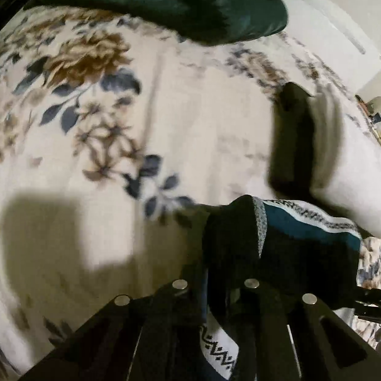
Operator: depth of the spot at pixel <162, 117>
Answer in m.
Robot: ~0.203 m
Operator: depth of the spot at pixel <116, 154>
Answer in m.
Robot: ~0.174 m
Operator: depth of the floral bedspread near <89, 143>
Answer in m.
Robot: ~0.168 m
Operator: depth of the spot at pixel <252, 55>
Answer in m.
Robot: ~0.331 m
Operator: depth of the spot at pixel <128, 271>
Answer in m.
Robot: ~0.145 m
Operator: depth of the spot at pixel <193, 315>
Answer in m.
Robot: ~0.061 m
